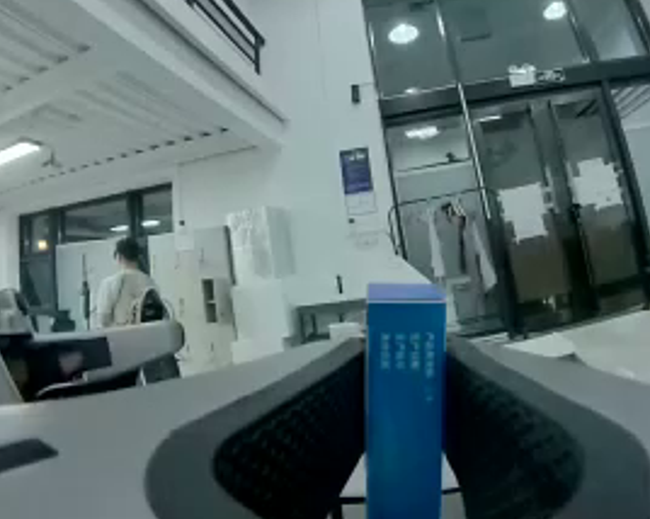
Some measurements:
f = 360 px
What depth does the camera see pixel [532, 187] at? It's about 3.19 m away.
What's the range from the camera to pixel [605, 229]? The camera is 2.99 m from pixel [605, 229].
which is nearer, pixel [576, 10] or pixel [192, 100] Going with pixel [192, 100].
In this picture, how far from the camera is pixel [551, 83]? About 2.98 m from the camera.
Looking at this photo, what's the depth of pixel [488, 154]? Somewhere near 3.30 m.
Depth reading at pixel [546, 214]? Close to 3.16 m.
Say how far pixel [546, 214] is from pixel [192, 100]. About 3.29 m, straight-line.
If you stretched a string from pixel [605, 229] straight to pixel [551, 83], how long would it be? I'd say 1.63 m.
